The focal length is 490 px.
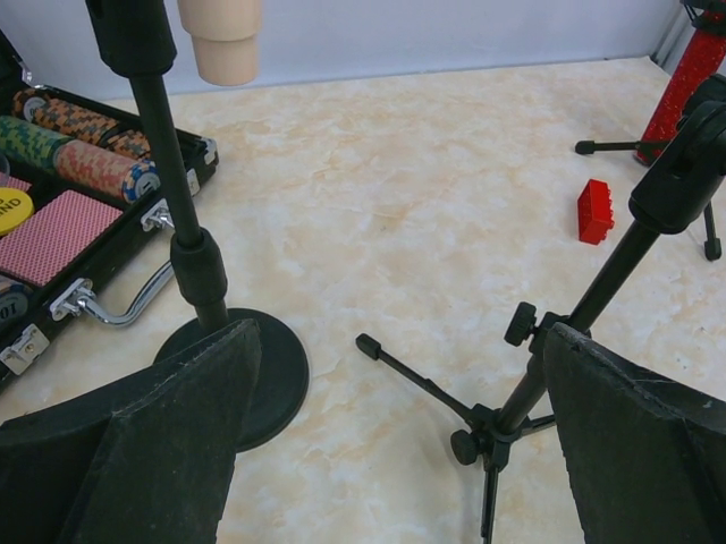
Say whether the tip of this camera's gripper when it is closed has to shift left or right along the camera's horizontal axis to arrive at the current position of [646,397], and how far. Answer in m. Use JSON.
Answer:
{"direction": "right", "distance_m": 0.041}

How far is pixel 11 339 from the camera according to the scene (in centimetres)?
33.0

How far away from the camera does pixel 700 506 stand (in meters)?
0.068

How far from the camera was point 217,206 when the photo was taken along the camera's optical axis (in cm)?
47.3

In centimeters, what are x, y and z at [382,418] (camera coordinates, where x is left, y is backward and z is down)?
(-1.5, -35.0, 10.5)

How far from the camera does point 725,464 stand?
63 millimetres

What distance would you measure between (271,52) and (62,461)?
631mm

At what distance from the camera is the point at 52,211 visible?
1.377 ft

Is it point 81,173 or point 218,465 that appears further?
point 81,173

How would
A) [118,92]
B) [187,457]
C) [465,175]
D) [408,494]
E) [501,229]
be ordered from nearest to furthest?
[187,457], [408,494], [501,229], [465,175], [118,92]

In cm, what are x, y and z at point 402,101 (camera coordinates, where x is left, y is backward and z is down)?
(-5.0, -61.6, -21.5)

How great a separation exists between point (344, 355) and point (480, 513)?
147 mm

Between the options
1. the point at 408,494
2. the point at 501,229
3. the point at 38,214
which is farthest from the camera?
the point at 501,229

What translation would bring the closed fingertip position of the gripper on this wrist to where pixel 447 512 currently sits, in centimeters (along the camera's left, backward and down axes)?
(-4.4, -16.3, 13.6)

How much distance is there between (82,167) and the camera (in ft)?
1.419

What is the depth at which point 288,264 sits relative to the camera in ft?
1.426

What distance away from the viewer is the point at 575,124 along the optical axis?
616 mm

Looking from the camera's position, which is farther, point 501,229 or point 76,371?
point 501,229

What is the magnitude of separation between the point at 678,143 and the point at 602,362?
0.079 metres

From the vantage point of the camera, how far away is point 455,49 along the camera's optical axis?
692 millimetres

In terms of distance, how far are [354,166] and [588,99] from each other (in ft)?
1.215

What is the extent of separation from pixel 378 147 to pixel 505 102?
0.683 ft

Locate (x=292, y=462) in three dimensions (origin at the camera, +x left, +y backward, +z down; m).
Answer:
(0.046, -0.328, 0.126)

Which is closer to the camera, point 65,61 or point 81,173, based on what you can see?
point 81,173

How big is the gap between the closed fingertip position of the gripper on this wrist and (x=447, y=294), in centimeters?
28.4

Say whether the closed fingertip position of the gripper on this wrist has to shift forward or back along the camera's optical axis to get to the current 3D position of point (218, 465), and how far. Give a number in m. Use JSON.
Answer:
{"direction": "back", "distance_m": 0.029}

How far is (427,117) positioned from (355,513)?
0.454 m
